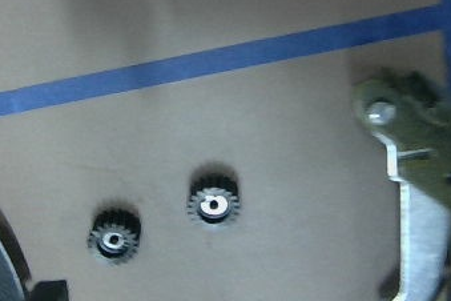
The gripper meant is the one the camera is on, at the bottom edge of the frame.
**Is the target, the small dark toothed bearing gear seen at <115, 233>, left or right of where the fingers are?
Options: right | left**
left

